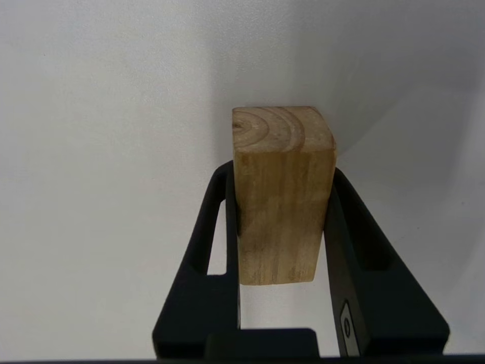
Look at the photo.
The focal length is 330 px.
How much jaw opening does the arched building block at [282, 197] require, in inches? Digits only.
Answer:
1.1
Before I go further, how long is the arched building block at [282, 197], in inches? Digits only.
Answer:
2.5
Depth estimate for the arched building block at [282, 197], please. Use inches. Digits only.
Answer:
3.8
